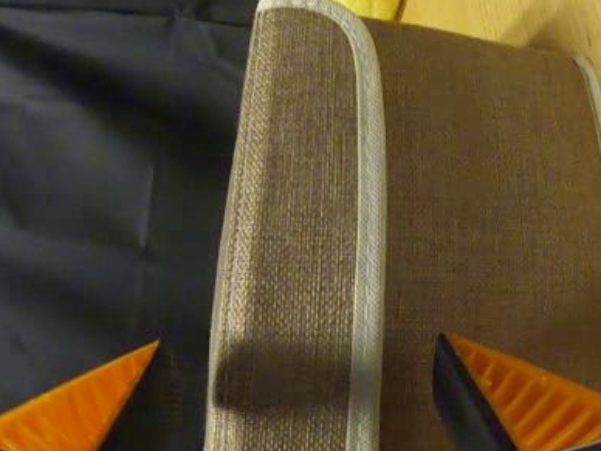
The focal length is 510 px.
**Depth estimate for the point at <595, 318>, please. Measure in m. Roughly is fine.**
0.20 meters.

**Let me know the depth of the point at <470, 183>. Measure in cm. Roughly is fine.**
20 centimeters.

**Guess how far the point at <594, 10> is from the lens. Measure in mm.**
222 millimeters.

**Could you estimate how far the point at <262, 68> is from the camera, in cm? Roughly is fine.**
18 centimeters.

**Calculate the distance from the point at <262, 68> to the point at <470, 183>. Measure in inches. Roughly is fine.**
4 inches.

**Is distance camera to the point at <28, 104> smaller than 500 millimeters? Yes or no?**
No.

